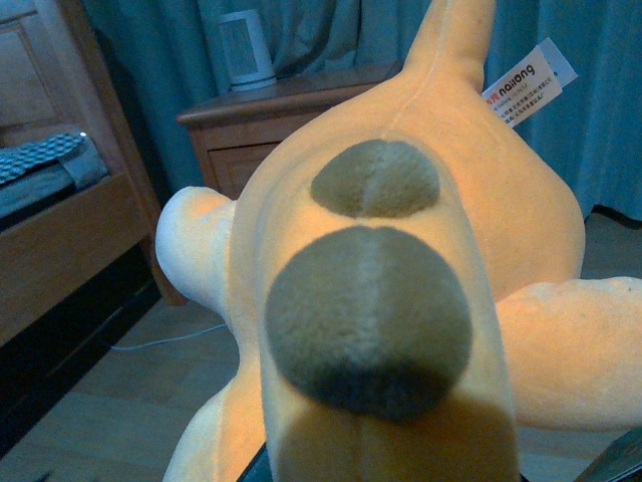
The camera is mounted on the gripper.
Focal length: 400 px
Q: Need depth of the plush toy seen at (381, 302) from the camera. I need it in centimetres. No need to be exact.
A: In this image, the depth of the plush toy seen at (381, 302) is roughly 6cm.
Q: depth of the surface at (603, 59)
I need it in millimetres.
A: The surface at (603, 59) lies at roughly 883mm from the camera.
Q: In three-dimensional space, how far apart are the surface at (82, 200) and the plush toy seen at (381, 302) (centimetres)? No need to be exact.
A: The distance from the surface at (82, 200) to the plush toy seen at (381, 302) is 94cm.
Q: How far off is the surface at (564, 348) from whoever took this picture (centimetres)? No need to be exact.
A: Looking through the camera, the surface at (564, 348) is about 10cm away.
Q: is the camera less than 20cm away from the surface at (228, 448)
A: Yes
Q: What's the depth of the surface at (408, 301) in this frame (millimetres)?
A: The distance between the lens and the surface at (408, 301) is 60mm.
